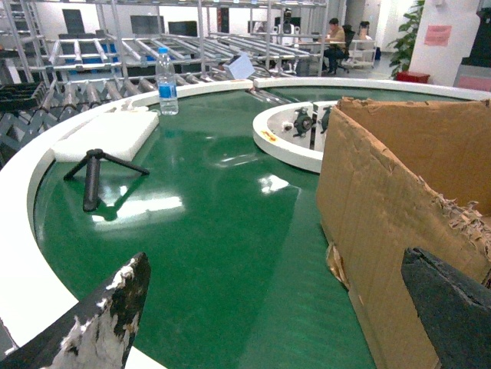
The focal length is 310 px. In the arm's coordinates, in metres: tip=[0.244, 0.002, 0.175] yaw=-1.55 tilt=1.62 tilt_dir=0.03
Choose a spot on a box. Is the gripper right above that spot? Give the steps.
Box: at (365, 204)
Going straight down, the gripper lands: below the picture
Offset right in the picture: about 0.106 m
Offset up in the picture: about 0.189 m
Picture right, in the arm's axes = (cos(yaw), sin(yaw)) = (cos(-1.55), sin(-1.55)) = (0.021, -1.000)
Picture up, in the arm's axes = (-sin(yaw), cos(yaw)) = (1.000, 0.021)
Move = offset right * picture right + offset up * picture up = 0.106 * (0.021, -1.000) + 0.189 * (1.000, 0.021) = (0.191, -0.102) m
Goal = tip + move = (0.244, 0.002) + (0.191, -0.102) = (0.435, -0.100) m
Length of the move = sqrt(0.191^2 + (-0.102)^2) = 0.217 m
Lined up (within 0.02 m)? 0.217 >= 0.02, so no
